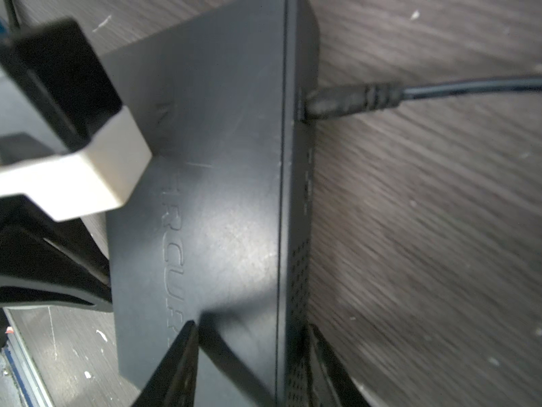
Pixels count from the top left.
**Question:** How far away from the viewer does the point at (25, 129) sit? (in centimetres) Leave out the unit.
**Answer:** 5.4

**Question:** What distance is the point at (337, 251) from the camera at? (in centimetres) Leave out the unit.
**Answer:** 8.9

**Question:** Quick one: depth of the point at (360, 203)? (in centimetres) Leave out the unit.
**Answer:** 8.4

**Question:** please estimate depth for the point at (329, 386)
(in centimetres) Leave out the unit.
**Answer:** 6.6

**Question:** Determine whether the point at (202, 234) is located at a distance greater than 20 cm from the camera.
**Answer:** No.

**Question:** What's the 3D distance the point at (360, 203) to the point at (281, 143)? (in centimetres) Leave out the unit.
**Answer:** 3.7

